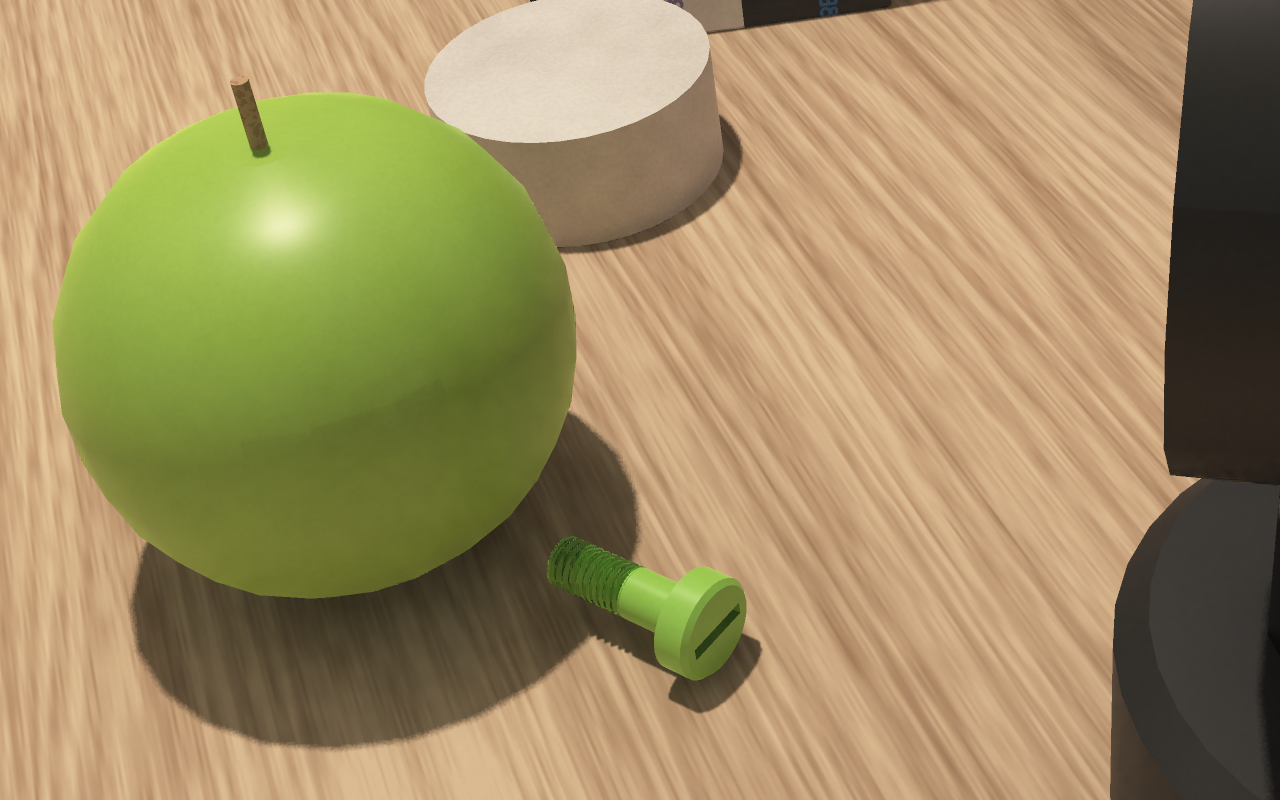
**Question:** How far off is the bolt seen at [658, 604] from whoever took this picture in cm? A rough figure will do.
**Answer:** 27

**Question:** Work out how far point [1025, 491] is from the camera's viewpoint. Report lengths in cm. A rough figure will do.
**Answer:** 30

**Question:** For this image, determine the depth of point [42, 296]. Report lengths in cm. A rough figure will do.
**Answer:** 38

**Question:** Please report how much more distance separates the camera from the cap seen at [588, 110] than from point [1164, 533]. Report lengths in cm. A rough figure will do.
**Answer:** 12

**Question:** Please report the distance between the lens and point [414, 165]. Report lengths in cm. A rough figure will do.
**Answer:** 27

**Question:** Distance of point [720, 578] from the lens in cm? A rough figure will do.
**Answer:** 27

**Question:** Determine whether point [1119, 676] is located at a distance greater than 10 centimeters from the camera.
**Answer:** Yes

